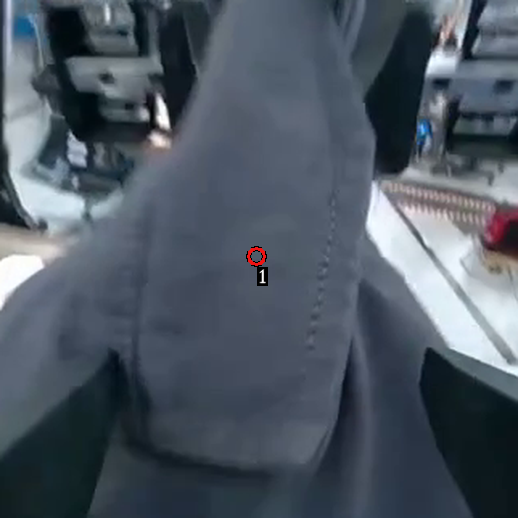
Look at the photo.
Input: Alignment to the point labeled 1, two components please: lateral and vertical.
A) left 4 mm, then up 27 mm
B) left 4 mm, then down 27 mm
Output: A)
